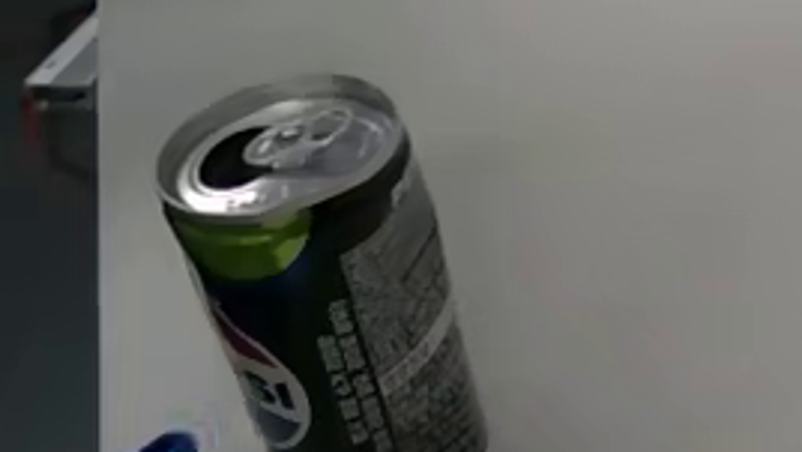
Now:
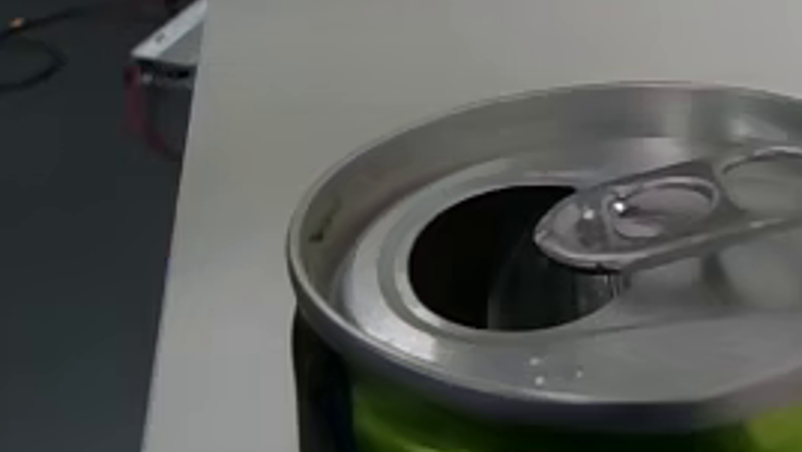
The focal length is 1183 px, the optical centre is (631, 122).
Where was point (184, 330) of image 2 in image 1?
[113, 226]
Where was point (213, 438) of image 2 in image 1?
[139, 277]
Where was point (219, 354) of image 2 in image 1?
[137, 235]
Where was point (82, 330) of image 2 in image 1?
[17, 342]
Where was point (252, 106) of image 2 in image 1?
[139, 89]
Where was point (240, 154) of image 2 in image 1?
[135, 120]
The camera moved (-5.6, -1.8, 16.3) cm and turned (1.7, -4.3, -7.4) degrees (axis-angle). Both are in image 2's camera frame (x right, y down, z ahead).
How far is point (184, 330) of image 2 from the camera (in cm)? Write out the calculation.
In image 1: (113, 226)
Lens distortion: small
With the camera's turn undone = (113, 226) rotated by (-1.7, 4.3, 7.4) degrees = (203, 198)
Parallax in y = 198 − 330 = -132 px
Pixels from centre = 198 − 122 = 76 px
Depth = (focal length × move down − pixels from centre × move ahead) / parallax = (1183 × (-1.8) − 76 × 16.3) / (-132) = (-2129.4 − 1238.8) / (-132) = -3368.2 / (-132) = 25.5 cm
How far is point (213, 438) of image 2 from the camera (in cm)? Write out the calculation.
In image 1: (139, 277)
Lens distortion: small
With the camera's turn undone = (139, 277) rotated by (-1.7, 4.3, 7.4) degrees = (221, 250)
Parallax in y = 250 − 438 = -188 px
Pixels from centre = 250 − 122 = 128 px
Depth = (focal length × move down − pixels from centre × move ahead) / parallax = (1183 × (-1.8) − 128 × 16.3) / (-188) = (-2129.4 − 2086.4) / (-188) = -4215.8 / (-188) = 22.4 cm
